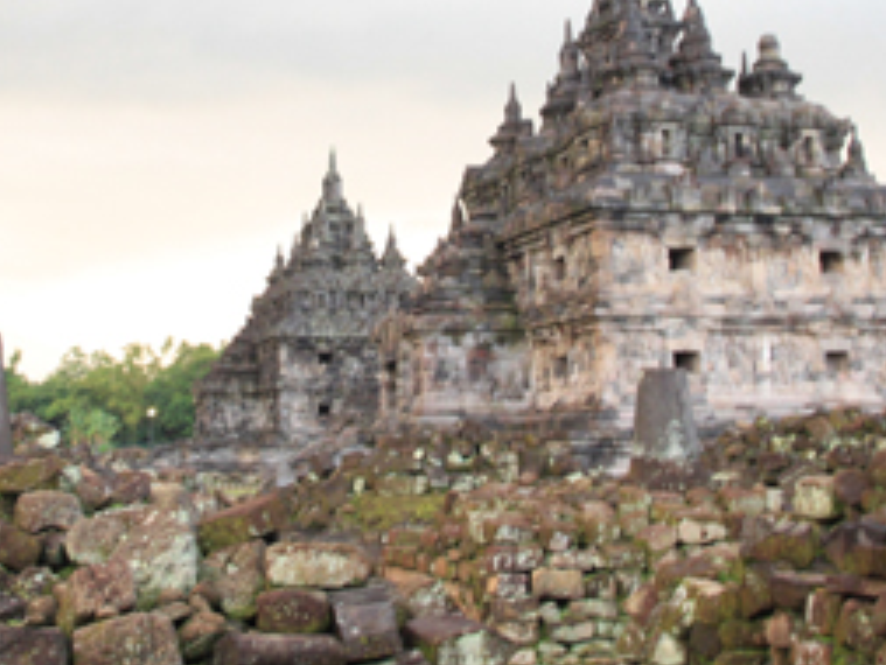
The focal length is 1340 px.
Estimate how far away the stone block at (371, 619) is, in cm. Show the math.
Edge pixels: (360, 587), (373, 660)
Actual size ≈ 26.9 cm
Size in the image = sqrt((373 - 360)^2 + (660 - 587)^2) = 74 px
Distance = focal length * actual size / size in the image = 1340 * 26.9 / 74 = 487.1 cm
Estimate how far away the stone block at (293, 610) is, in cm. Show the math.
Edge pixels: (255, 610), (331, 610)
Actual size ≈ 27.5 cm
Size in the image = 331 - 255 = 76 px
Distance = focal length * actual size / size in the image = 1340 * 27.5 / 76 = 484.9 cm
